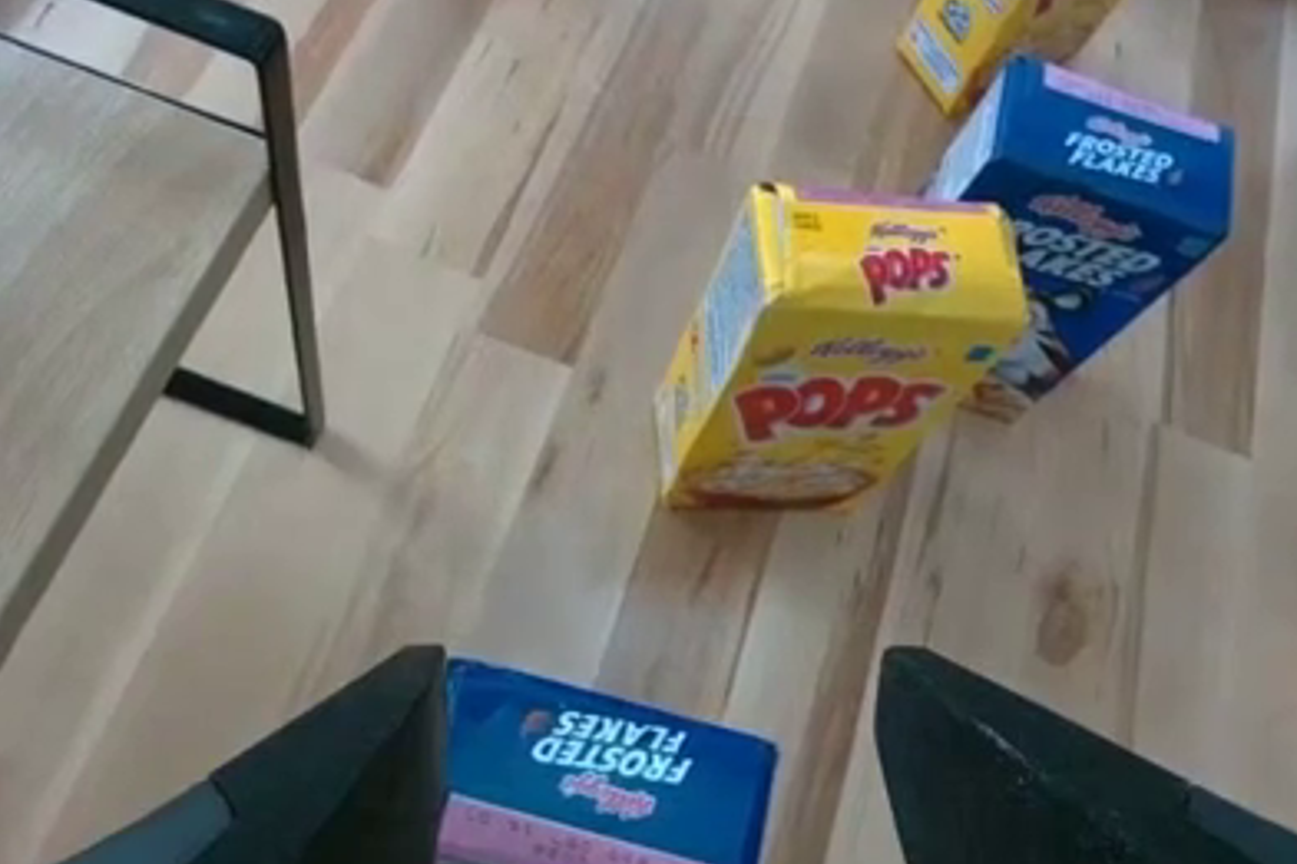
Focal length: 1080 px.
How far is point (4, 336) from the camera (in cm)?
20.6
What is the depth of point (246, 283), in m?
0.386
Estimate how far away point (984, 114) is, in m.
0.327
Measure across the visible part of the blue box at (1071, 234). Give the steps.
True span ≈ 8.2 cm
Endpoints: (970, 117), (1139, 313)
Span in pixels = √((1139 − 970)² + (313 − 117)²) = 259 px
